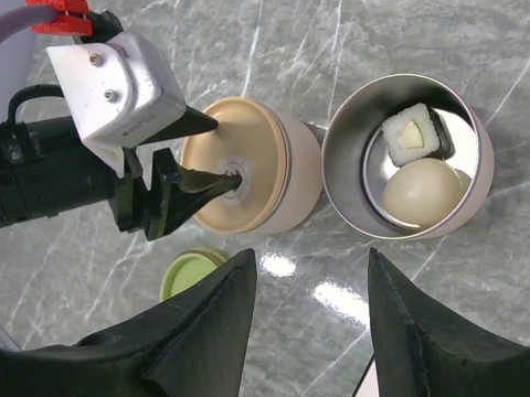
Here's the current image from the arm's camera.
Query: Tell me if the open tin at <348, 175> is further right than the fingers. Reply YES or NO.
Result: YES.
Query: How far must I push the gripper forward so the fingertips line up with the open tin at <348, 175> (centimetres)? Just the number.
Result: 16.4
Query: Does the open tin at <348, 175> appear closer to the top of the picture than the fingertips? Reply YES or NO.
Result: YES.
